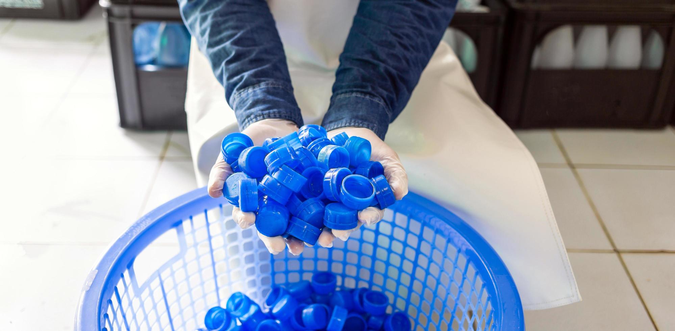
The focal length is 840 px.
Along the camera's viewing axis, the denim cuff near (265, 104) is 42.8 inches out.
From the lens, the spot at (353, 47) is about 45.6 inches away.
Of the pile of blue bottle caps near (304, 181) and the spot at (129, 40), the shallower in depth is the pile of blue bottle caps near (304, 181).
The spot at (338, 203) is at a depth of 37.3 inches.
The spot at (300, 41) appears at a camera distance of 50.8 inches.
The estimated distance from the pile of blue bottle caps near (304, 181) to the denim cuff near (265, 104) is 7.2 inches.
